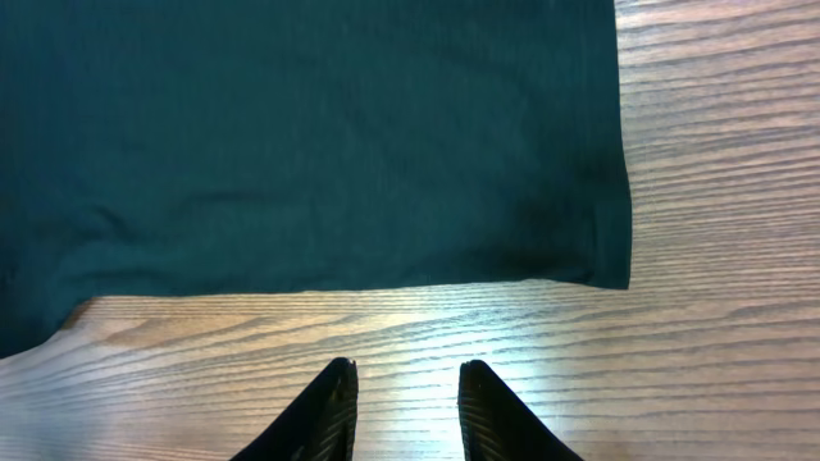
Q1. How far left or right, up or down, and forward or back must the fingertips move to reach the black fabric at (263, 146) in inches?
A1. 3.8 inches to the left, 0.2 inches up and 8.0 inches forward in the gripper frame.

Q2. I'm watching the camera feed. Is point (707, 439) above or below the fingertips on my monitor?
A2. Point (707, 439) appears below the fingertips in the photo.

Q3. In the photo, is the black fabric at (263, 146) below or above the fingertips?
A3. In the photo, the black fabric at (263, 146) is above the fingertips.

